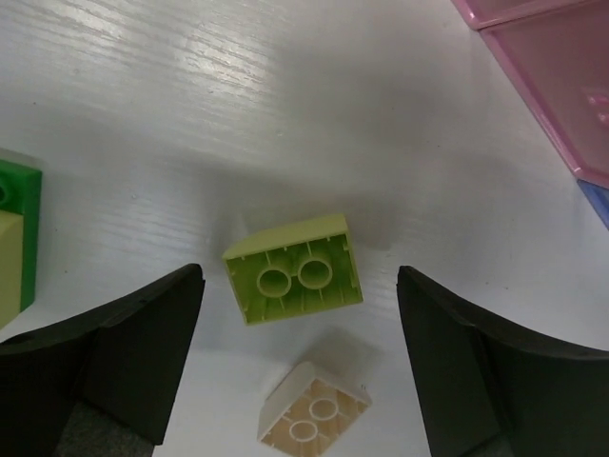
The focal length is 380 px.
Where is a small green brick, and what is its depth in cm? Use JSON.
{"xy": [292, 270], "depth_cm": 14.2}
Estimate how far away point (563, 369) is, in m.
0.051
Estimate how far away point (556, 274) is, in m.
0.168
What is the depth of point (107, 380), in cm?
8.3
